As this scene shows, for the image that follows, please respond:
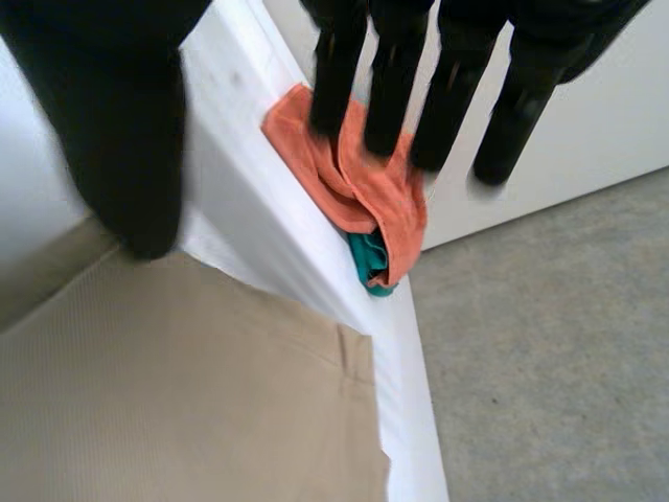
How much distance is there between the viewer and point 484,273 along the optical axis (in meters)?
0.815

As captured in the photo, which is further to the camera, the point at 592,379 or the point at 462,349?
the point at 462,349

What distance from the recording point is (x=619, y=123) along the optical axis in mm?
709

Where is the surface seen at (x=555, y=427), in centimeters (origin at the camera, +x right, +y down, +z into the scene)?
(32.2, 25.8, 58.5)

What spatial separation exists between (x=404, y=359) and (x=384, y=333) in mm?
82

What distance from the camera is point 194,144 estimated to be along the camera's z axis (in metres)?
0.288

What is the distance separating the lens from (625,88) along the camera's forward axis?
66.4 cm

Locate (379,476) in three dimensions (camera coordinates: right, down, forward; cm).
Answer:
(4.3, 20.0, 35.8)

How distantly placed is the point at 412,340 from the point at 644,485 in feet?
1.131

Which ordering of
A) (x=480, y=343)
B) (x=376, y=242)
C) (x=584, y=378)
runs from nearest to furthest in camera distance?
1. (x=376, y=242)
2. (x=584, y=378)
3. (x=480, y=343)

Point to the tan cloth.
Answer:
[187,387]

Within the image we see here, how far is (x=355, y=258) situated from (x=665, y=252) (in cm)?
53.9

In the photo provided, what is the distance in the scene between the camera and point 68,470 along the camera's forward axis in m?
0.141

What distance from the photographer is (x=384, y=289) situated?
558 millimetres

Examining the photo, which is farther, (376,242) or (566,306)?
(566,306)

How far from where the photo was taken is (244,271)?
0.287m

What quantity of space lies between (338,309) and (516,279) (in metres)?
0.489

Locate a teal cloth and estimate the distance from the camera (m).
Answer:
[366,257], 0.521 m

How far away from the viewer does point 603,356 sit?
0.616m
